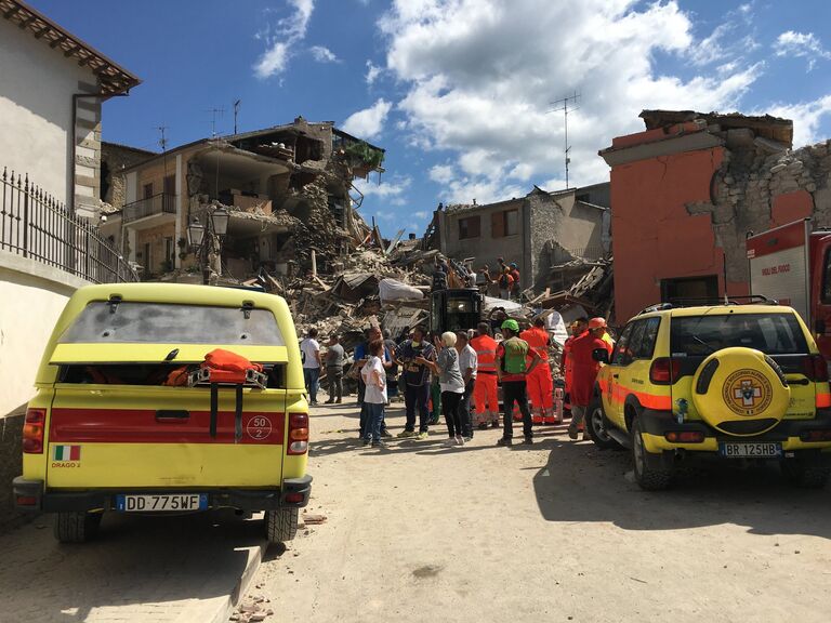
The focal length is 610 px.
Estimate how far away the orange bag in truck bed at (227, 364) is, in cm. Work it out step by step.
Edges: (201, 365), (261, 368)
Real size ≈ 39.0 cm
Size in pixels = √((261 - 201)² + (368 - 365)²) = 60 px
Distance = focal length × real size / size in pixels = 610 × 39.0 / 60 = 396.5 cm
